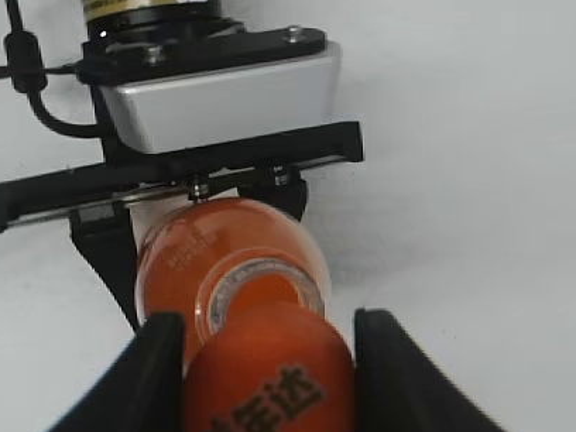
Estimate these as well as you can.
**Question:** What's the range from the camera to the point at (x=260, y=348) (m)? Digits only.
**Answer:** 0.109

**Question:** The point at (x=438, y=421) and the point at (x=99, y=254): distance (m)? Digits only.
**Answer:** 0.221

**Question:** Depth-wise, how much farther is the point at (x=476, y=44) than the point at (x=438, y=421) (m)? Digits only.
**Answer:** 0.341

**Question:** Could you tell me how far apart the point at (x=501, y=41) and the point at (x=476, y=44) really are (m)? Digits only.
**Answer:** 0.017

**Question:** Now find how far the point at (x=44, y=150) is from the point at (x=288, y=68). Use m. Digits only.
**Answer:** 0.205

